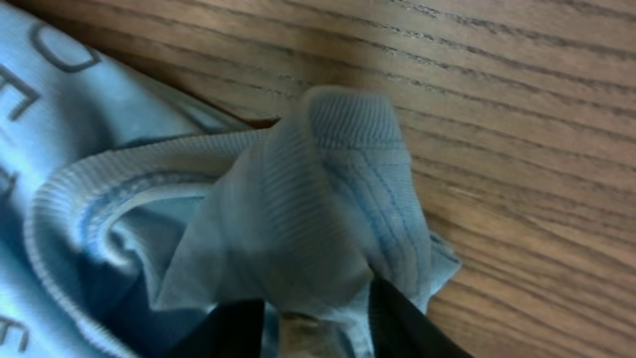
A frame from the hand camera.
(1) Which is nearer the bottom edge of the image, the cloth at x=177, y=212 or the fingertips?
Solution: the fingertips
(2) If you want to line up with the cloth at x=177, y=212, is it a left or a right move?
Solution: left
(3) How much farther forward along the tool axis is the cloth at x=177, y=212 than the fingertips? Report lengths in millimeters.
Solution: 27 mm
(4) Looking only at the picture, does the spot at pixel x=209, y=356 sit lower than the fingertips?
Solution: yes
